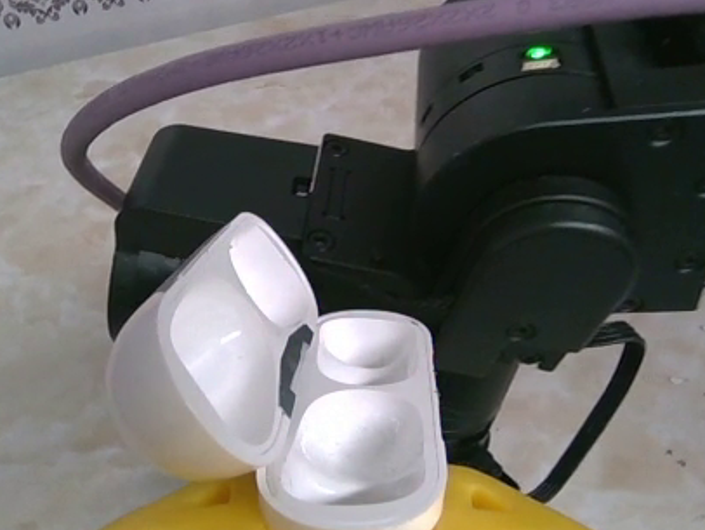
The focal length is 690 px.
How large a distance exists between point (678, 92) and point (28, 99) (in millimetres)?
589

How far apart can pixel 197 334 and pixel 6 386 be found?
0.38 m

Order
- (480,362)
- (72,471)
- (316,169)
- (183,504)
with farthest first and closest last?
(72,471)
(316,169)
(480,362)
(183,504)

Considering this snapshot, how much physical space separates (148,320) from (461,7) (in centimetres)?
8.6

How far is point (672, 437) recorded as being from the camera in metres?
0.39

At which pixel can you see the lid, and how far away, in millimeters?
(204, 351), 76 millimeters

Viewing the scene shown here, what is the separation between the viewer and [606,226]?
0.13m

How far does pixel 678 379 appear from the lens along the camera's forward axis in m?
0.42

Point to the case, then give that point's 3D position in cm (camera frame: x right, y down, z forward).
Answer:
(353, 445), at (0.0, 2.2, 8.2)

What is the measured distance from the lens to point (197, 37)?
0.66 metres

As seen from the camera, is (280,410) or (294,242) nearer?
(280,410)

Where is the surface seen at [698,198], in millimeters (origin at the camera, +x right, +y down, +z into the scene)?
(68, -13, 134)

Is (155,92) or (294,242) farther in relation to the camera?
(294,242)

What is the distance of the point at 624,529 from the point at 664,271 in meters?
0.26

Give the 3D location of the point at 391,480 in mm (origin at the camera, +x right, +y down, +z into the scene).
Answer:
(4, 24, 76)

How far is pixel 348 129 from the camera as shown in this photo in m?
0.57

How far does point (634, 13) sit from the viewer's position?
0.13 meters

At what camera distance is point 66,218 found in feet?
1.63

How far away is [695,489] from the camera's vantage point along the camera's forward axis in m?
0.37
